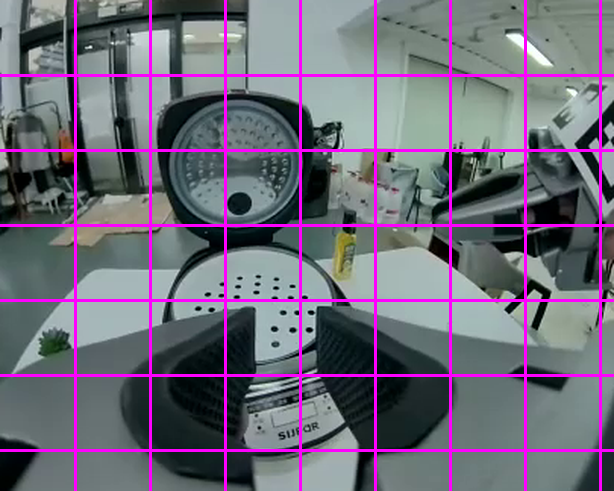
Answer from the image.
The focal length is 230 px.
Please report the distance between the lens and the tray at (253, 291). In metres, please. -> 0.39
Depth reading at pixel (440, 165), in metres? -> 3.89
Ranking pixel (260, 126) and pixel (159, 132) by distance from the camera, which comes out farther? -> pixel (260, 126)
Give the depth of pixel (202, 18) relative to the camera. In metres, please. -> 1.83
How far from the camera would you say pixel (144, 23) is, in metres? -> 1.59
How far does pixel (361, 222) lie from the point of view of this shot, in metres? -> 2.77
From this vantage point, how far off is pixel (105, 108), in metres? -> 1.99
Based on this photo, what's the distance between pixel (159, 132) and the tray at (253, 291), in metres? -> 0.30
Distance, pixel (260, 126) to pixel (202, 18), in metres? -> 3.28
